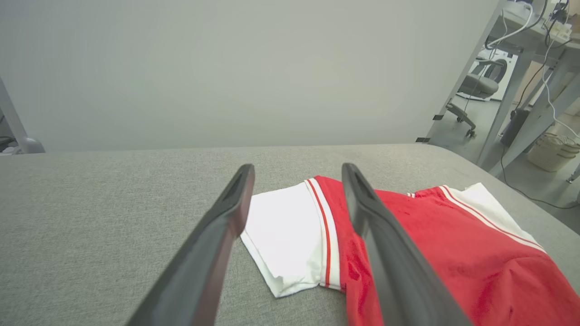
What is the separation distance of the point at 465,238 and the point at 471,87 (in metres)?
1.963

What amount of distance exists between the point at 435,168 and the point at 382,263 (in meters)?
0.497

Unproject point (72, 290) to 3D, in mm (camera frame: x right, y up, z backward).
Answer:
(-175, -110, -168)

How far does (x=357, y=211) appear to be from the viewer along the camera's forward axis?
0.268ft

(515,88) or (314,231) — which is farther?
(515,88)

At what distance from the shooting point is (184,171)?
0.317 m

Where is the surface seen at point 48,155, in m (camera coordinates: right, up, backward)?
(-0.366, 0.000, -0.320)

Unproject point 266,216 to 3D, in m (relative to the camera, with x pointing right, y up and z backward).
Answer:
(-0.026, -0.073, -0.264)

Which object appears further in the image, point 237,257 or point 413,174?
point 413,174

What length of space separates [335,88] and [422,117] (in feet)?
1.178

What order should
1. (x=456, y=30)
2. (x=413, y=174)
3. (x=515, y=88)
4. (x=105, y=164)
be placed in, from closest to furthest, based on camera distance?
1. (x=105, y=164)
2. (x=413, y=174)
3. (x=456, y=30)
4. (x=515, y=88)

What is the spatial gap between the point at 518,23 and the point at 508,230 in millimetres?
845

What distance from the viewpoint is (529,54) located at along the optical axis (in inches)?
36.63

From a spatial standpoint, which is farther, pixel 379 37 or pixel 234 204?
pixel 379 37

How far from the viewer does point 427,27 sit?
0.568 meters

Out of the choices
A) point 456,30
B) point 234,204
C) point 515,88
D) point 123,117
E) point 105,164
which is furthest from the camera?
point 515,88

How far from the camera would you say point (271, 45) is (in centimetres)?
51.2

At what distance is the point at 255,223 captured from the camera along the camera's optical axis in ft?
0.831

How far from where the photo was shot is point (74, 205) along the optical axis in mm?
235

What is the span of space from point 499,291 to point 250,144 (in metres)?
0.578

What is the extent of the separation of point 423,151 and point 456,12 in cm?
38.2

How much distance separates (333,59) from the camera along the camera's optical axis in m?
0.564

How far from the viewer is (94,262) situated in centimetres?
18.9
